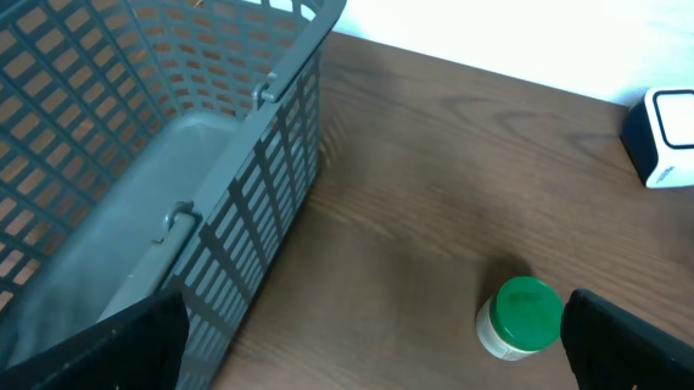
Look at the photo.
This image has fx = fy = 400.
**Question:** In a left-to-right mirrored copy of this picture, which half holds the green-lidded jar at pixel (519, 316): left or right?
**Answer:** left

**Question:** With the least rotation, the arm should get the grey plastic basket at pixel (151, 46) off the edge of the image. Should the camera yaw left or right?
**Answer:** right

